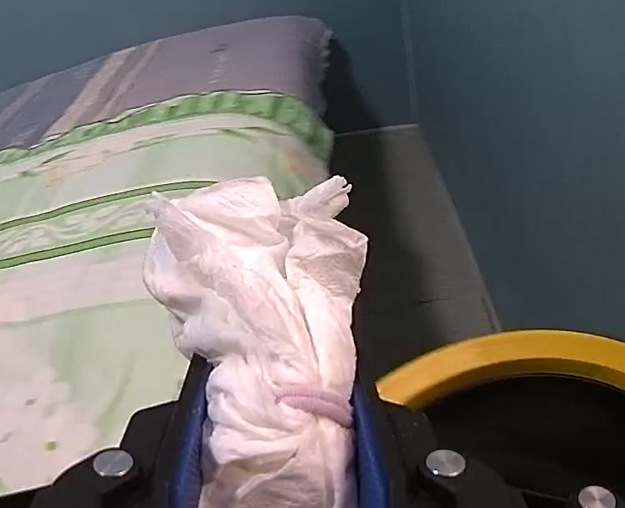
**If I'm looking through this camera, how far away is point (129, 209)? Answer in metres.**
0.548

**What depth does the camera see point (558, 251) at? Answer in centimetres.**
64.5

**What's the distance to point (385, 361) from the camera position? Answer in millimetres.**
1018

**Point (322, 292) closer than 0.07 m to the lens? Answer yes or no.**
no

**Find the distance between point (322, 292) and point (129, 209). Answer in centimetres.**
48.3

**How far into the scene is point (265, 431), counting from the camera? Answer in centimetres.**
9.1

